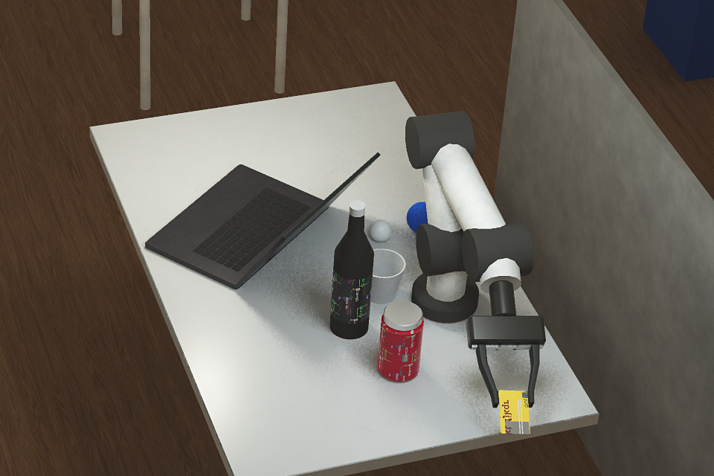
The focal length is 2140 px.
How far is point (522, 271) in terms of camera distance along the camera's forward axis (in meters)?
4.032

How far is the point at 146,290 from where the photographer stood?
5.242 m

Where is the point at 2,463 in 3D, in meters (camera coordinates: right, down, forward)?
(-0.788, 0.502, 4.749)

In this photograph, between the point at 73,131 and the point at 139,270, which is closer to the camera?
the point at 139,270

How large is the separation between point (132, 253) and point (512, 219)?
97.2cm

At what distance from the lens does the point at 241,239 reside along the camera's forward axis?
4.356 meters

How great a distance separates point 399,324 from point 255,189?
0.650 meters

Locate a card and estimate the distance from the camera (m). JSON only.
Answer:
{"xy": [514, 412], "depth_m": 3.893}

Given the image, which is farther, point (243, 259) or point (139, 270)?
point (139, 270)

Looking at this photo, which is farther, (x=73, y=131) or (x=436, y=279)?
(x=73, y=131)

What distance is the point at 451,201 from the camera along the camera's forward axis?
160.63 inches

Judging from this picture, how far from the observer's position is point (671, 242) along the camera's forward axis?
168.34 inches

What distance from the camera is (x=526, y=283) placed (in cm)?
508.4

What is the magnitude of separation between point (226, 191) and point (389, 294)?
47.3cm

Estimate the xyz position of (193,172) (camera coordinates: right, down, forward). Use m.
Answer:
(-0.349, -0.139, 4.546)

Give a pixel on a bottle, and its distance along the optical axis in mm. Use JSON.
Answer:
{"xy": [352, 278], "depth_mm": 4057}

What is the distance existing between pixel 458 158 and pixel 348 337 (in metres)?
0.409

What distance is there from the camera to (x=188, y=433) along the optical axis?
4.858 metres

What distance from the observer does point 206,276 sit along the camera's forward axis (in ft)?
14.029
